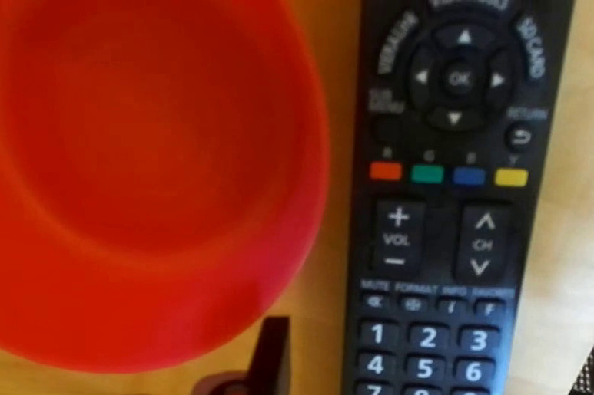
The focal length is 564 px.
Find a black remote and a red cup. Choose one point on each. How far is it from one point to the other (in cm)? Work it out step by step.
Black remote: pixel (444, 190), depth: about 14.7 cm
Red cup: pixel (145, 169), depth: about 17.3 cm
Difference across the image: about 8.7 cm
Depth difference = 17.3 - 14.7 = 2.6 cm
Distance = sqrt(difference across the image^2 + depth difference^2) = sqrt(8.7^2 + 2.6^2) = 9.1 cm
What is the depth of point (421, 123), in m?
0.141
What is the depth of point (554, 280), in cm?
17.9
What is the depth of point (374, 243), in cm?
15.3
